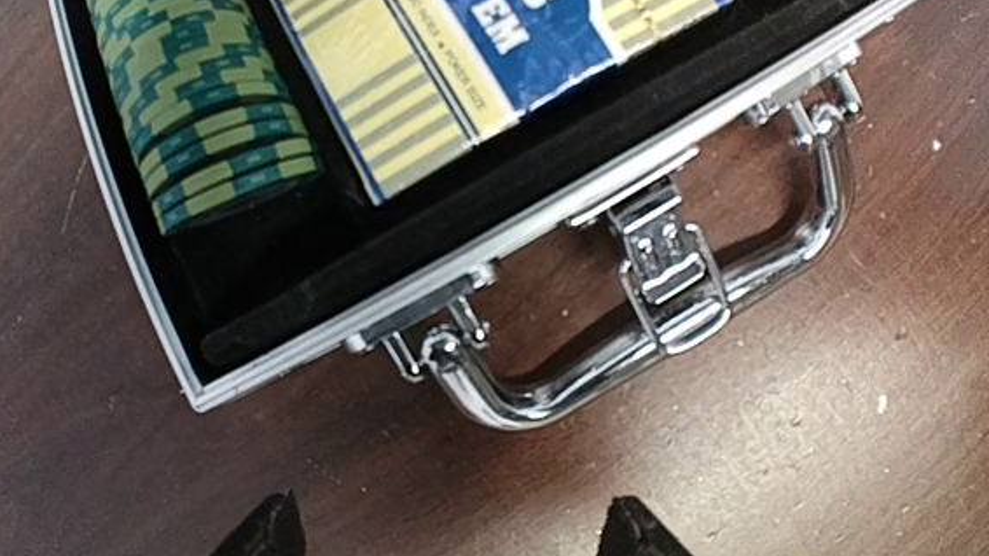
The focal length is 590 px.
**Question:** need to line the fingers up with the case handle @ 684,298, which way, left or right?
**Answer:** Looks like right.

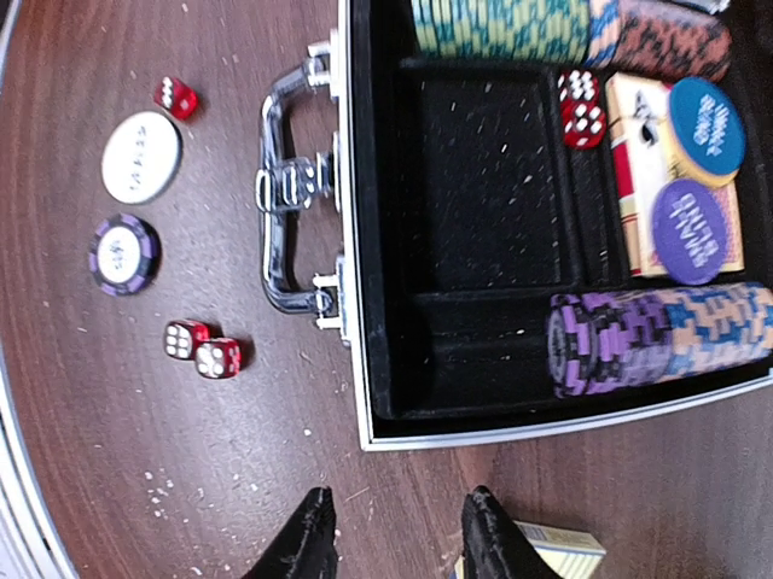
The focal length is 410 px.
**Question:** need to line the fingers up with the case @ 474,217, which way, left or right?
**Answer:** Looks like right.

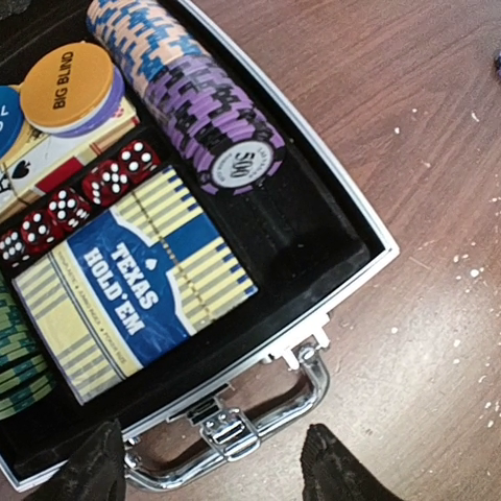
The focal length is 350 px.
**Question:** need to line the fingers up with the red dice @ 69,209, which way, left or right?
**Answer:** Looks like left.

